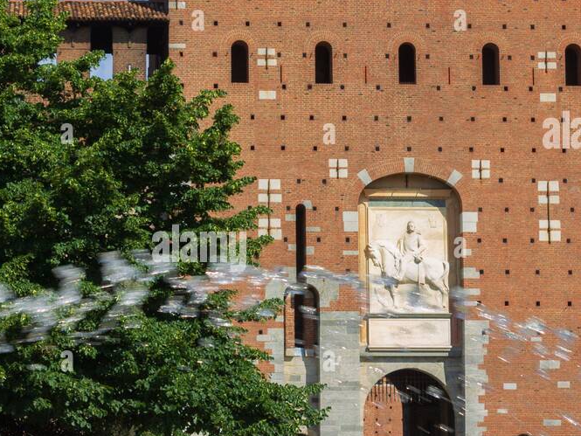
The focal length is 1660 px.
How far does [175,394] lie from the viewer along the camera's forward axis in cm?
2533

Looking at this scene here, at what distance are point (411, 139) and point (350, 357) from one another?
5083 mm

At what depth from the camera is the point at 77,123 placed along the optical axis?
28001 millimetres

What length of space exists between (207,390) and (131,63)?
13.6 metres

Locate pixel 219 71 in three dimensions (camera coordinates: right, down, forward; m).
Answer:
(-1.57, -3.26, 37.08)

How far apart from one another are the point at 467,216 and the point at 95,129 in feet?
38.3

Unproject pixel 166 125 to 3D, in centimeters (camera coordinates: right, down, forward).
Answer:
(-203, -152, 2730)

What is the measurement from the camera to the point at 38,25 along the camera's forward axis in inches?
1111

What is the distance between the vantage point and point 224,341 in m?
27.5

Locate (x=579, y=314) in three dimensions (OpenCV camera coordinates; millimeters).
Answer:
(6374, 2127, 37067)

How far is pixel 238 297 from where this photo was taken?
116 feet

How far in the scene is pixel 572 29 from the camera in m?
38.2

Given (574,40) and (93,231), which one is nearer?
(93,231)

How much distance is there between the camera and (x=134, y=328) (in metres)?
25.0

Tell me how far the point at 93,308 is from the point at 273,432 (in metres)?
4.23

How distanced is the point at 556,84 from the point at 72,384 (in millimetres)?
17389

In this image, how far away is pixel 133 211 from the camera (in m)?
26.5

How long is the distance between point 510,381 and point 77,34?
41.1 feet

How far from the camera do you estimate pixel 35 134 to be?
2693cm
